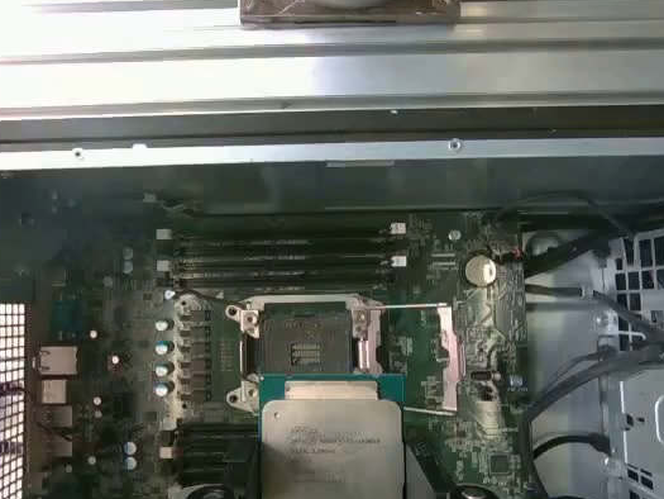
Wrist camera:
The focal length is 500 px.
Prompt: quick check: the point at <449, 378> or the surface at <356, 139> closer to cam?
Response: surface at <356, 139>

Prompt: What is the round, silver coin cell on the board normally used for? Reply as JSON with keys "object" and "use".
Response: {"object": "coin cell battery", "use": "keeping the clock and BIOS settings powered when the computer is off"}

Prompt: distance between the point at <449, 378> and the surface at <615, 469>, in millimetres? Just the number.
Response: 129

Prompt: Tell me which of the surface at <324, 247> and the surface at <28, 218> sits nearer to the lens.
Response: surface at <28, 218>

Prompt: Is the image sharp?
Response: No, it is rather soft and grainy, so fine details and small text are hard to make out.

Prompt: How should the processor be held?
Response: By its edges, without touching the contacts

